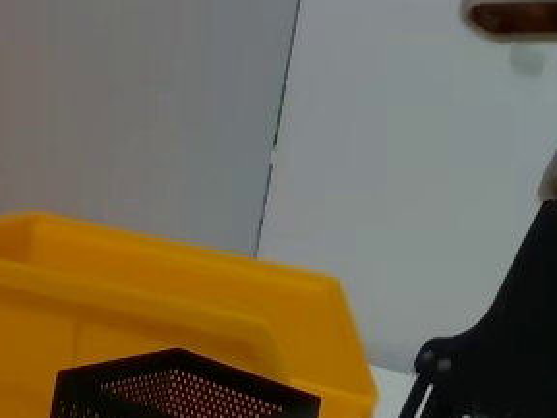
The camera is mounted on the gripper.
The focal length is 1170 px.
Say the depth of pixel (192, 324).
0.522 metres.
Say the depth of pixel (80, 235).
0.678 metres.
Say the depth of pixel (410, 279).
0.973 metres.
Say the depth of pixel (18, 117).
0.705 metres.
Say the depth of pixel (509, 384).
0.423 metres.
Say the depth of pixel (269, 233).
1.020 metres.
